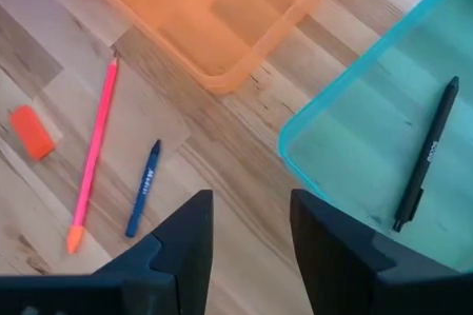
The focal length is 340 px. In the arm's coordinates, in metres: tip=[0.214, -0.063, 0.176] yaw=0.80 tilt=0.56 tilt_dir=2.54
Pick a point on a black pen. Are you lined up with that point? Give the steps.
Black pen: pixel (412, 195)
Spot straight below the gripper: (258, 209)
Error right in the image ≈ 0.128 m
Error up in the image ≈ 0.012 m
Image right, in the arm's axes = (cos(yaw), sin(yaw)) = (cos(0.80), sin(0.80)) = (0.697, 0.717)
Image up, in the arm's axes = (-sin(yaw), cos(yaw)) = (-0.717, 0.697)
Move = error right · image right + error up · image up = 0.128 · (0.697, 0.717) + 0.012 · (-0.717, 0.697) = (0.081, 0.100) m
Target = tip + move = (0.214, -0.063) + (0.081, 0.100) = (0.295, 0.037) m
Length of the move = √(0.081² + 0.100²) = 0.129 m
Lined up (within 0.02 m)? 0.129 ≥ 0.02, so no
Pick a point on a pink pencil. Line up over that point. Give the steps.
Pink pencil: pixel (75, 234)
Spot straight below the gripper: (258, 209)
Error right in the image ≈ -0.160 m
Error up in the image ≈ -0.022 m
Image right, in the arm's axes = (cos(yaw), sin(yaw)) = (cos(0.80), sin(0.80)) = (0.697, 0.717)
Image up, in the arm's axes = (-sin(yaw), cos(yaw)) = (-0.717, 0.697)
Move = error right · image right + error up · image up = -0.160 · (0.697, 0.717) + (-0.022) · (-0.717, 0.697) = (-0.096, -0.130) m
Target = tip + move = (0.214, -0.063) + (-0.096, -0.130) = (0.118, -0.193) m
Length of the move = √((-0.096)² + (-0.130)²) = 0.162 m
Lined up before the move (within 0.02 m)? 0.162 ≥ 0.02, so no
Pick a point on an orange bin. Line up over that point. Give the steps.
Orange bin: pixel (215, 5)
Spot straight below the gripper: (258, 209)
Error right in the image ≈ -0.037 m
Error up in the image ≈ 0.195 m
Image right, in the arm's axes = (cos(yaw), sin(yaw)) = (cos(0.80), sin(0.80)) = (0.697, 0.717)
Image up, in the arm's axes = (-sin(yaw), cos(yaw)) = (-0.717, 0.697)
Move = error right · image right + error up · image up = -0.037 · (0.697, 0.717) + 0.195 · (-0.717, 0.697) = (-0.166, 0.109) m
Target = tip + move = (0.214, -0.063) + (-0.166, 0.109) = (0.048, 0.046) m
Length of the move = √((-0.166)² + 0.109²) = 0.199 m
Lined up before the move (within 0.02 m)? 0.199 ≥ 0.02, so no
